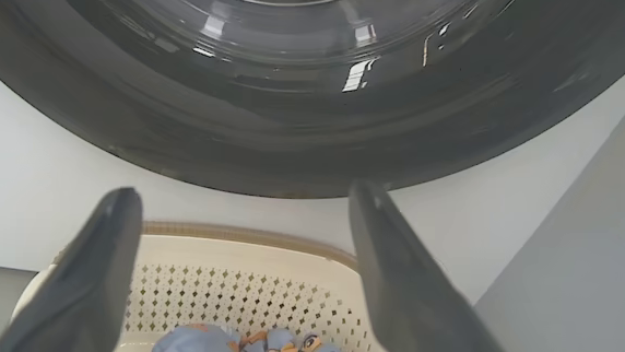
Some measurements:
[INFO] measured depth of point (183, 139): 36.9 centimetres
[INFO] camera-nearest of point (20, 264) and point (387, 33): point (387, 33)
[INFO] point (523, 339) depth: 65.9 centimetres
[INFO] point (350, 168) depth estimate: 38.7 centimetres
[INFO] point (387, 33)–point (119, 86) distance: 18.7 centimetres
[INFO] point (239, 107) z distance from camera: 36.0 centimetres
